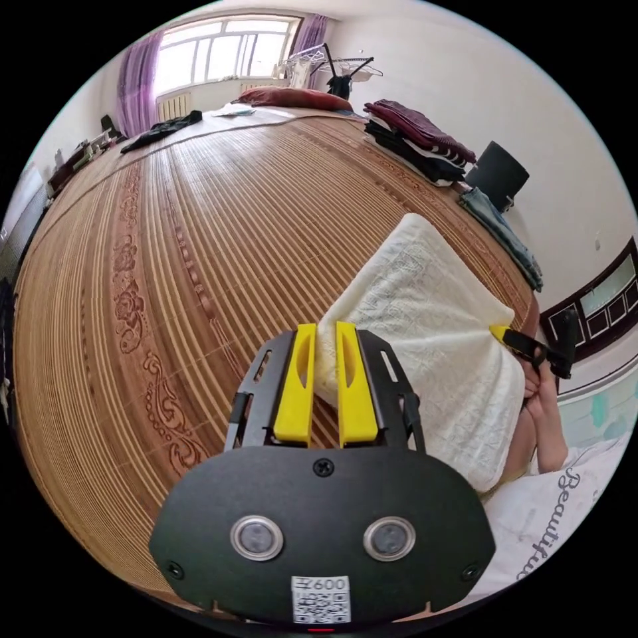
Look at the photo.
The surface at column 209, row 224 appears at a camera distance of 31.8 cm.
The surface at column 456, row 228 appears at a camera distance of 49.0 cm.
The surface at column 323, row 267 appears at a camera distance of 33.9 cm.
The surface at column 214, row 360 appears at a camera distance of 23.5 cm.
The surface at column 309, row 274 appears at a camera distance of 32.6 cm.
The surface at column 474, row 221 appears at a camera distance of 57.3 cm.
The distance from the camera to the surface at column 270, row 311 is 28.3 cm.
